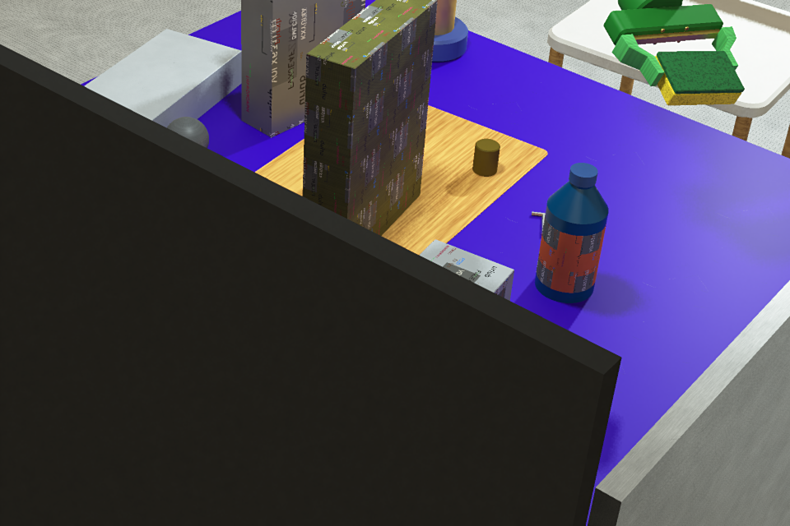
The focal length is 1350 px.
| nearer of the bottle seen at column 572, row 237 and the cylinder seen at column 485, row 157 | the bottle |
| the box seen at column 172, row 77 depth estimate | 1.79 metres |
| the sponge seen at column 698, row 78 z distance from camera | 1.51 metres |
